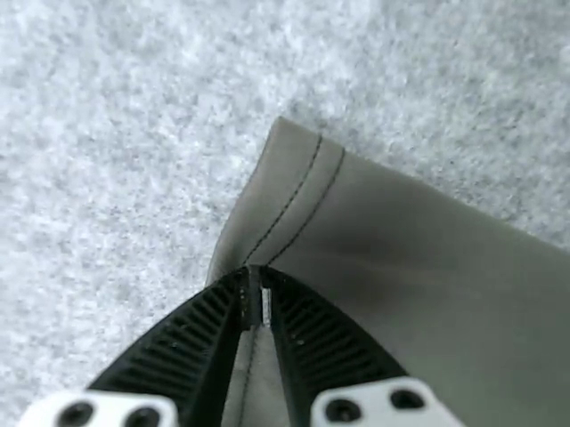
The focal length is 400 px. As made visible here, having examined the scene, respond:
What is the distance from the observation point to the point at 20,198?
11.2cm

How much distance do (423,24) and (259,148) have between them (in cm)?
5.0

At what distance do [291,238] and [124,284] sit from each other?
5.2 centimetres

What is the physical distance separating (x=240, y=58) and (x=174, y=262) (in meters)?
0.060

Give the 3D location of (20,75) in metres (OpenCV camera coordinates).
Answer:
(-0.063, -0.033, 0.101)

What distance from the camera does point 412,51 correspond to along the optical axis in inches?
3.94

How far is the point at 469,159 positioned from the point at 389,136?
2.3 centimetres

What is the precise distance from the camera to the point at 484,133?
0.108 metres

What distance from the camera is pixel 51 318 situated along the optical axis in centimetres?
12.6

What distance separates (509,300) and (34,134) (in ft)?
0.481

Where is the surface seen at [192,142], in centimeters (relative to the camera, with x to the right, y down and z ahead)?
(-2.2, -1.7, 10.8)

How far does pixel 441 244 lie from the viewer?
0.122m

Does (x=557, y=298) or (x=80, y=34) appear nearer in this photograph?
(x=80, y=34)

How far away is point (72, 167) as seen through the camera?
110 millimetres

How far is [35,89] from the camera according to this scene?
103mm

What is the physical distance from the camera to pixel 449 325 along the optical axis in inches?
5.11

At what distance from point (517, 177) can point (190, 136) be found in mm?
90

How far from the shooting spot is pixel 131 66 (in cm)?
10.1

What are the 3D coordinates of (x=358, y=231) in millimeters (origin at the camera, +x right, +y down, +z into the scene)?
(25, 7, 120)

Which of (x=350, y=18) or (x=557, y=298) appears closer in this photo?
(x=350, y=18)
